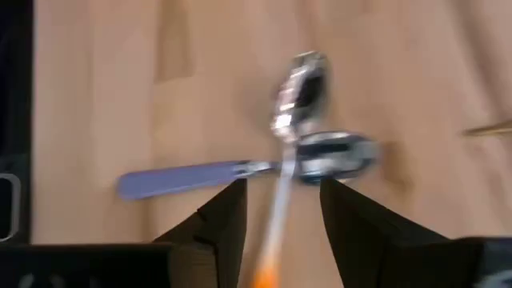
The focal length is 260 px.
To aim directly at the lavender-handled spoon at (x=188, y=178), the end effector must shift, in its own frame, down.
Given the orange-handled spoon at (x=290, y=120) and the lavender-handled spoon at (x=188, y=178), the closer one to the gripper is the orange-handled spoon.
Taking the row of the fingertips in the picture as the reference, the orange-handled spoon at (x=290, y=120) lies above it.
